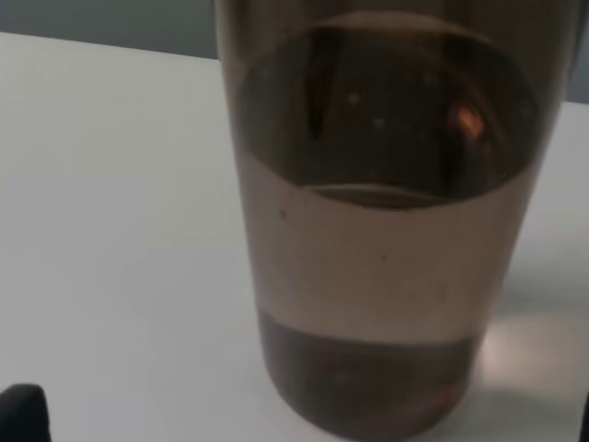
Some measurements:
From where the picture was taken, the spot at column 39, row 355 is about 23.6 cm away.
Measured from the camera, the spot at column 60, row 430 is 21.7 cm away.
As for the spot at column 282, row 414 and the spot at column 182, row 298, the farther away is the spot at column 182, row 298.
The estimated distance from the spot at column 152, row 362 to the spot at column 89, row 395 is 2.2 cm.
